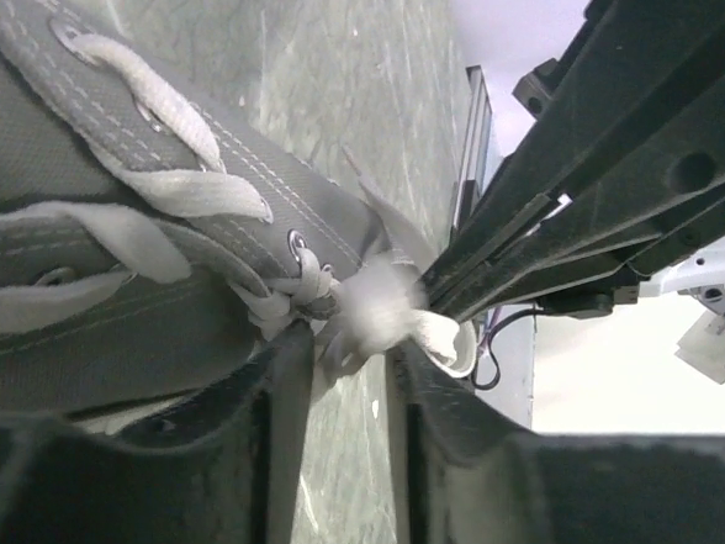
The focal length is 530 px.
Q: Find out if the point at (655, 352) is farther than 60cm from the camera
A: yes
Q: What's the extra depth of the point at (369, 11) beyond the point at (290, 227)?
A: around 20.0cm
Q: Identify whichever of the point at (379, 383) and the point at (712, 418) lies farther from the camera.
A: the point at (712, 418)
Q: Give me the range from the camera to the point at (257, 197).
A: around 11.5cm
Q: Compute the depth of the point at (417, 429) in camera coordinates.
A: around 7.7cm
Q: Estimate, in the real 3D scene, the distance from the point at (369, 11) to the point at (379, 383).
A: around 22.7cm
